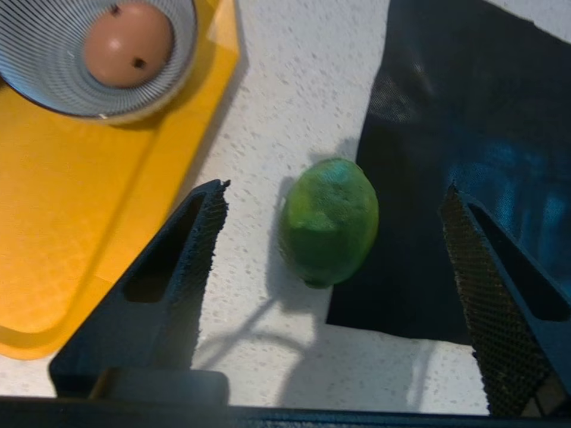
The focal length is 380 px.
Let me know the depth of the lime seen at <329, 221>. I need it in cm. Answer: Somewhere near 20.9 centimetres.
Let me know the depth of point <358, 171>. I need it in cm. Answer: About 21.8 centimetres.
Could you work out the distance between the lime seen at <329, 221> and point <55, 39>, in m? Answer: Approximately 0.199 metres.
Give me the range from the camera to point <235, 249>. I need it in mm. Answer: Around 260 millimetres.
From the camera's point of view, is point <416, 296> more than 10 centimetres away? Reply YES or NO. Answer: YES
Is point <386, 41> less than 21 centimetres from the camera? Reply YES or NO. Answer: NO
